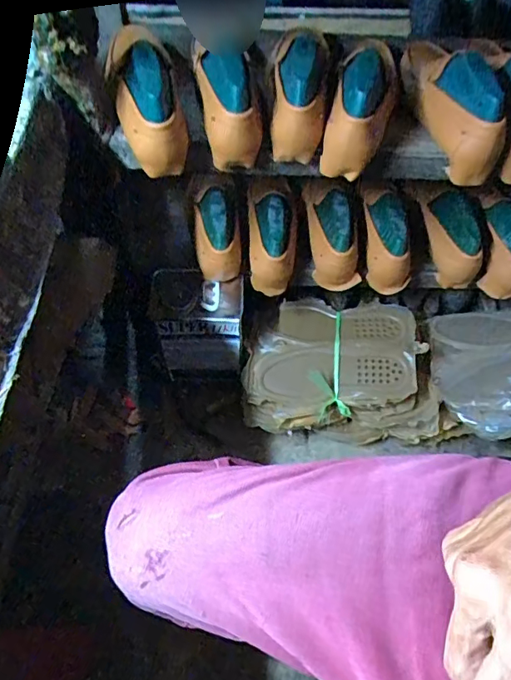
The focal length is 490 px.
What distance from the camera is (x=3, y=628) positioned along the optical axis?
0.718 metres

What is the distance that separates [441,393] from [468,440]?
4.99 inches

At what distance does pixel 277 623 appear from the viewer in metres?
0.369

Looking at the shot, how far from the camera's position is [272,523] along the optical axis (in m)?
0.391

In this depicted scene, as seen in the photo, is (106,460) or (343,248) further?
(106,460)

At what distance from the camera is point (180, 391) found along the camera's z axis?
950 mm

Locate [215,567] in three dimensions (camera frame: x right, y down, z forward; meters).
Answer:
(-0.031, 0.179, 0.387)

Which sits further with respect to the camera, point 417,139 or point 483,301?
point 483,301

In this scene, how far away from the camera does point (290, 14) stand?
4.264ft

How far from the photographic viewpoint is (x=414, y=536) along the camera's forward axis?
373 millimetres

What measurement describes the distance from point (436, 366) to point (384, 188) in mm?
336

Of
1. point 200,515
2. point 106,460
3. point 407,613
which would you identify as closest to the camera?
point 407,613

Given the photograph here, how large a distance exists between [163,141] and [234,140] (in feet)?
0.286

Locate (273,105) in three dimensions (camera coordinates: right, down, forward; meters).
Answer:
(0.023, -0.298, 0.625)

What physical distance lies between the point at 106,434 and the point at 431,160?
0.719 metres

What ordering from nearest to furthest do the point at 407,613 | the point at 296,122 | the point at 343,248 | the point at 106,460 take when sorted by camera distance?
the point at 407,613, the point at 296,122, the point at 343,248, the point at 106,460

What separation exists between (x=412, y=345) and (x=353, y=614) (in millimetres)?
596

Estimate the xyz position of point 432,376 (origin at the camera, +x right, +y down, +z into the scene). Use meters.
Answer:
(0.326, 0.068, 0.910)

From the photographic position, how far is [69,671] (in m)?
0.727

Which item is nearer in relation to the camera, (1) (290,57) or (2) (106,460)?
(1) (290,57)

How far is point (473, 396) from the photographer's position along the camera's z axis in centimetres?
82.8

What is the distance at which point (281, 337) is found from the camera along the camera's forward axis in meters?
0.926

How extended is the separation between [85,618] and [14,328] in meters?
0.559
